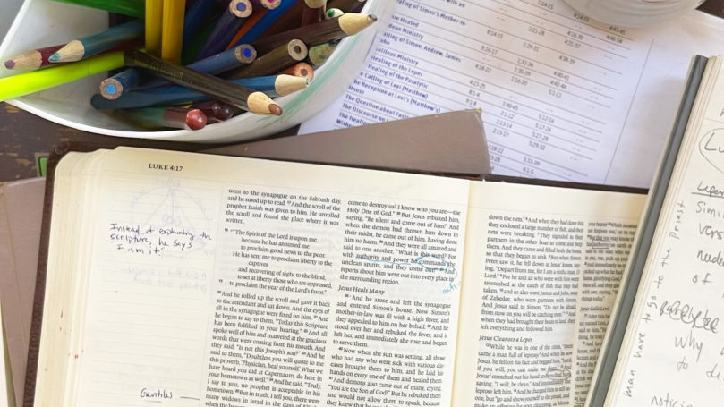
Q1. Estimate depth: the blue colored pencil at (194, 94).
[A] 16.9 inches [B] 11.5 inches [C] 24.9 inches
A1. A

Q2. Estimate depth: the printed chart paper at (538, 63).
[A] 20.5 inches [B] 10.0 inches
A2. A

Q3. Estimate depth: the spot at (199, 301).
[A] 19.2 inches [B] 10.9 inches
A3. A

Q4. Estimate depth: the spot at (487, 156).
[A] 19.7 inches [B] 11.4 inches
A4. A

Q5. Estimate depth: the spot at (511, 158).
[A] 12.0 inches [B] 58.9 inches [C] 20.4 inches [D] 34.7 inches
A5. C

